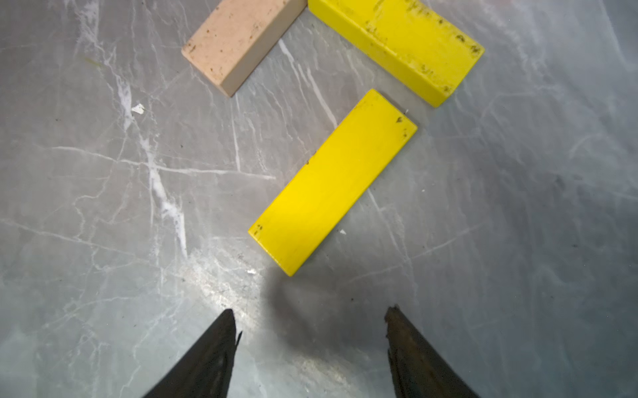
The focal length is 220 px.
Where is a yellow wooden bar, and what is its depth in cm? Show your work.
Pixel: (373, 133)
Edge pixels: (269, 254), (395, 107)
Span in pixels = √((395 - 269)² + (254 - 107)²) = 194 px
Actual span ≈ 9.2 cm
Distance from the camera = focal length · actual span / span in pixels = 220 · 9.2 / 194 = 10.4 cm
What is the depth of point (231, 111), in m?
0.131
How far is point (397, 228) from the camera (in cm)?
11.9
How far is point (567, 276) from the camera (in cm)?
11.2
